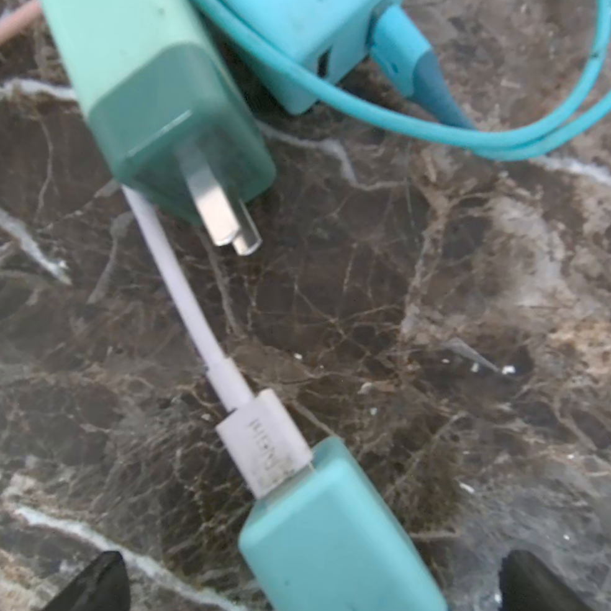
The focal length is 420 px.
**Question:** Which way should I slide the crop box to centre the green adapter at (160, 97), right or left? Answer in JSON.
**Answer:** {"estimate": "left"}

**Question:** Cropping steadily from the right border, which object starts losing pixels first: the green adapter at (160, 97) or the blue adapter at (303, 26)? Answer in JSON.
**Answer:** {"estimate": "the blue adapter"}

